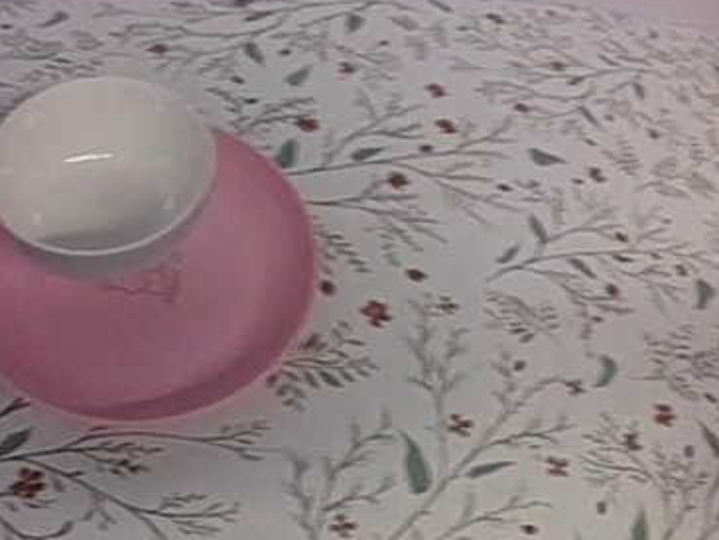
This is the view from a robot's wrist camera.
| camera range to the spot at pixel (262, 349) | 13 inches |
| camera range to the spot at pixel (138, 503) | 11 inches |
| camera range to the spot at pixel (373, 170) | 17 inches |
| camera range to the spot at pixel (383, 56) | 20 inches |
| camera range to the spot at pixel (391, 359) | 14 inches |
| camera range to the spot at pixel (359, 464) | 13 inches |
